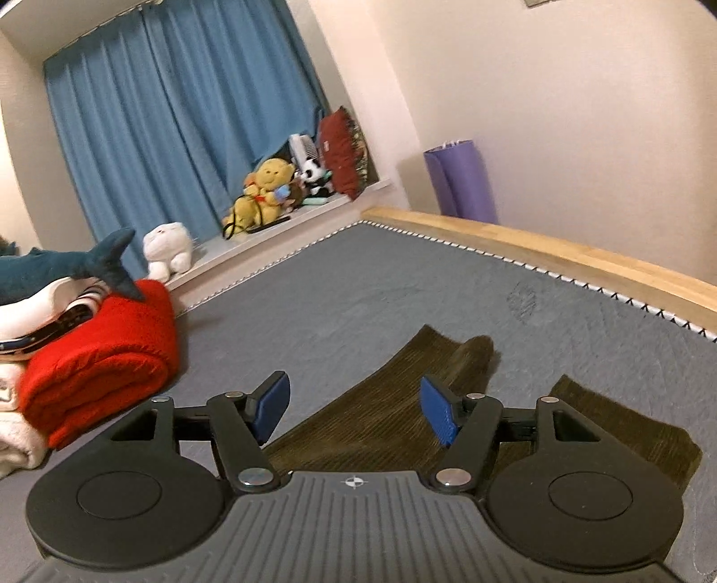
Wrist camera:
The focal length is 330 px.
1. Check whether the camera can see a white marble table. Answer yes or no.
no
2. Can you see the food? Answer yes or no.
no
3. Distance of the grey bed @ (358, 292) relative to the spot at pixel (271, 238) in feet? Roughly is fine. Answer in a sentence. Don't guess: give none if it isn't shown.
In the real scene, the spot at pixel (271, 238) and the grey bed @ (358, 292) are separated by 2 feet, point to point.
